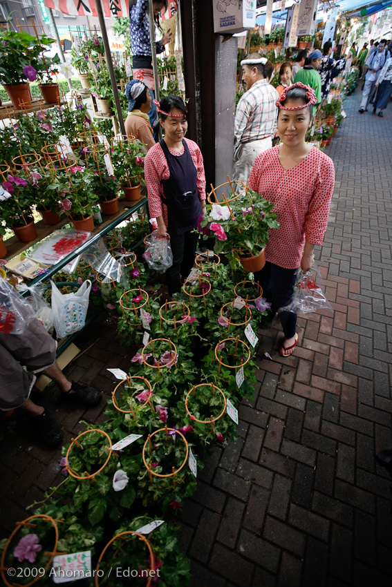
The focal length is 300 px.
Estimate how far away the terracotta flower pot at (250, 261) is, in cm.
223.6
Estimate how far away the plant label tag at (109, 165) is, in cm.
280.2
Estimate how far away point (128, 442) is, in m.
1.590
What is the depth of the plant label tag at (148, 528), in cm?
139.6
